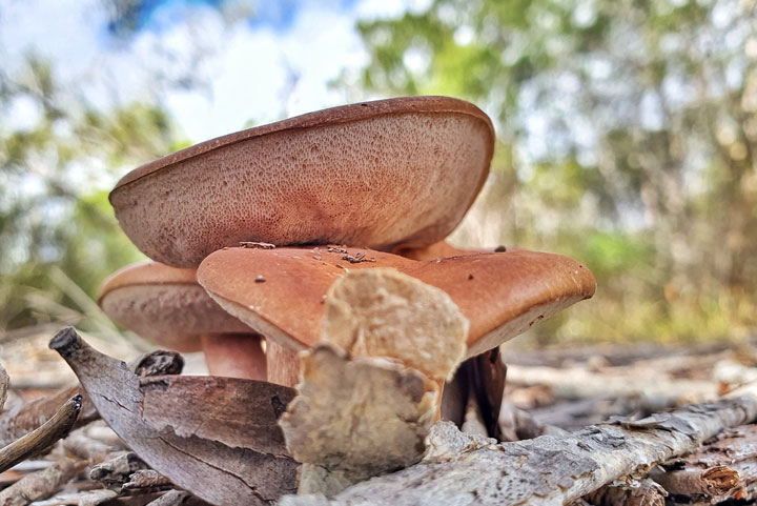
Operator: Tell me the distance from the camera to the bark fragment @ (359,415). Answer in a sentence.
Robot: Looking through the camera, the bark fragment @ (359,415) is about 14 cm away.
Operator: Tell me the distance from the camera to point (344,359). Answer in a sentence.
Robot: Looking through the camera, point (344,359) is about 13 cm away.
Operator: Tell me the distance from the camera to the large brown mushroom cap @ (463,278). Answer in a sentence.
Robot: Looking through the camera, the large brown mushroom cap @ (463,278) is about 16 cm away.
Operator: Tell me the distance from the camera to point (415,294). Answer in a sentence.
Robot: Looking through the camera, point (415,294) is about 14 cm away.
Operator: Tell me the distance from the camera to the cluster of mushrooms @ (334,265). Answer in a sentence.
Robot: Looking through the camera, the cluster of mushrooms @ (334,265) is about 18 cm away.
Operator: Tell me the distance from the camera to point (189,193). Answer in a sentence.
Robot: Looking through the camera, point (189,193) is about 20 cm away.
